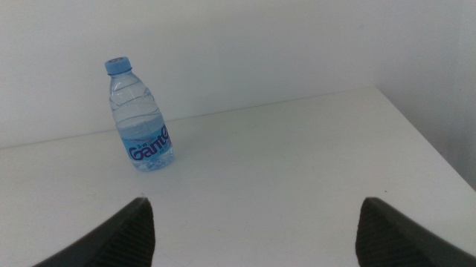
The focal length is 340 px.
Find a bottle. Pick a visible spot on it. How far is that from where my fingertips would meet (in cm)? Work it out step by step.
Where the fingertips would meet: at (253, 225), depth: about 11.9 cm
Bottle: at (141, 127), depth: about 47.1 cm
Ahead = object depth - fingertip depth = 47.1 - 11.9 = 35.2 cm
Right of the fingertips: about -13.5 cm
Down from the fingertips: about -4.3 cm
Total distance = sqrt(ahead^2 + right^2 + down^2) = sqrt(35.2^2 + (-13.5)^2 + (-4.3)^2) = 37.9 cm
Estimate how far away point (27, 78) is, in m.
0.620
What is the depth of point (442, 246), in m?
0.083
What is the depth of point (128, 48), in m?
0.593
